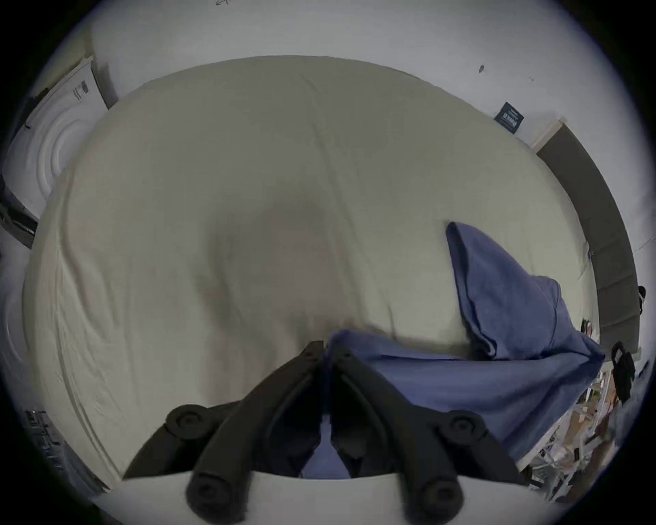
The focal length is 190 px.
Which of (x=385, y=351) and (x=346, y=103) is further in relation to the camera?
(x=346, y=103)

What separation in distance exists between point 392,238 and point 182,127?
0.317 metres

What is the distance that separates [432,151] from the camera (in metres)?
0.217

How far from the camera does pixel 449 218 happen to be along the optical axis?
0.177m

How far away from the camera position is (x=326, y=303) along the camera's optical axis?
5.24 inches

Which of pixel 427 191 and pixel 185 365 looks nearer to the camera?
pixel 185 365

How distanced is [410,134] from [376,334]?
270 mm

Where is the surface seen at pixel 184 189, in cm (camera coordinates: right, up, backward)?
(-14.0, 7.2, -14.6)

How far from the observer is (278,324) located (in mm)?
124

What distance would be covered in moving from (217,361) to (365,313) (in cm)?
11.1

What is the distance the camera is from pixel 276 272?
0.135 metres

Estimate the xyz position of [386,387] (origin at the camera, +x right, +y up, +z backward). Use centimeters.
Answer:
(2.4, -5.1, -6.7)

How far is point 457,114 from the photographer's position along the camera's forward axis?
331 mm

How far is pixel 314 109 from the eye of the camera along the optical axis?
21.2cm

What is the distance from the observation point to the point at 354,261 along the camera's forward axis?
14.6cm

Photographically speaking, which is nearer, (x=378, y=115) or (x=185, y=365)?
(x=185, y=365)

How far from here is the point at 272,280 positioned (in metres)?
0.133

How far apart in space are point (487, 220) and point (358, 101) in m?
0.266

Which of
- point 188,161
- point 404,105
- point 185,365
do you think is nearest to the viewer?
point 185,365

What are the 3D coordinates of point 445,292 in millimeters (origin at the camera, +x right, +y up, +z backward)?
(103, -25, -150)

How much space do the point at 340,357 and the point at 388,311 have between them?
6.2 cm

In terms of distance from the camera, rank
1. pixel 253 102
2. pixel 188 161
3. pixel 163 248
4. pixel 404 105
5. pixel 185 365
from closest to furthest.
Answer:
1. pixel 185 365
2. pixel 163 248
3. pixel 188 161
4. pixel 253 102
5. pixel 404 105

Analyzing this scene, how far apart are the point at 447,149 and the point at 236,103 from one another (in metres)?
0.331
